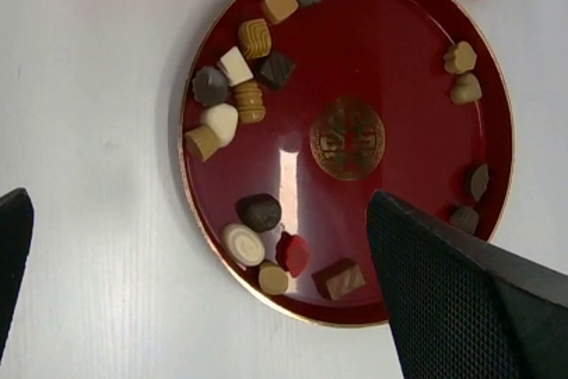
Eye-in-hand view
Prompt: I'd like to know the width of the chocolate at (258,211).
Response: 3.1 cm

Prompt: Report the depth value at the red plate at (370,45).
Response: 47.3 cm

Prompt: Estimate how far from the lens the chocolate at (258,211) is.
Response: 42.4 cm

